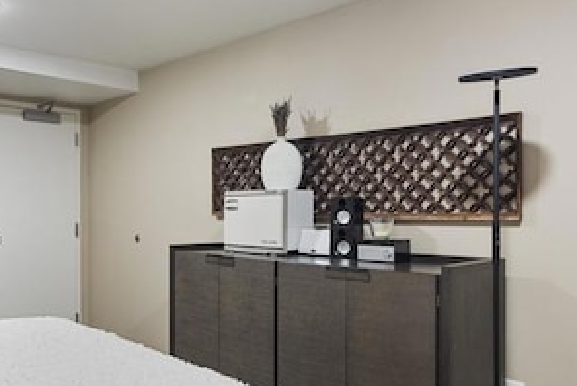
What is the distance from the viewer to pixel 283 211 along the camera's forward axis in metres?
2.99

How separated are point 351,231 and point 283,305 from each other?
0.47 metres

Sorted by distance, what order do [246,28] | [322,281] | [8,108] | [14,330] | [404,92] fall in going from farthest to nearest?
[8,108], [246,28], [404,92], [322,281], [14,330]

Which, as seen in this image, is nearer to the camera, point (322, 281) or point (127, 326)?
point (322, 281)

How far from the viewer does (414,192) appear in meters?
2.88

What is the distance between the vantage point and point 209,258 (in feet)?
9.78

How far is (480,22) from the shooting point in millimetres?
2762

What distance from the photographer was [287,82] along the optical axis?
3483mm

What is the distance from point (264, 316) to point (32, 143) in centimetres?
299

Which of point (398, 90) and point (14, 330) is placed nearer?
point (14, 330)

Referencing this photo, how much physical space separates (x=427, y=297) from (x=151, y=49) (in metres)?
2.67

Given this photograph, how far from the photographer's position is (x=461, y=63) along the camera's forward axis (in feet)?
9.21

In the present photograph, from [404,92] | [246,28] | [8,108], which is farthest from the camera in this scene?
[8,108]

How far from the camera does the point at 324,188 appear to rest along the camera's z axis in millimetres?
3247

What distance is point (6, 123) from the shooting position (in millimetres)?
4423

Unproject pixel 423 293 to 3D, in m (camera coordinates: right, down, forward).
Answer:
(0.48, 0.38, 2.20)

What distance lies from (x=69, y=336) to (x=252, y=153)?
6.09ft

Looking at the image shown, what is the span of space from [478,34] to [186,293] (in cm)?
193

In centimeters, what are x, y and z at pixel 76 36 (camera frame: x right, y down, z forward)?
(-137, -101, 351)

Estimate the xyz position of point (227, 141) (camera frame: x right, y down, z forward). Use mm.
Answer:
(-437, -344, 3818)

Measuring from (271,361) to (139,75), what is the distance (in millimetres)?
2810

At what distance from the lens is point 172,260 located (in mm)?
3184
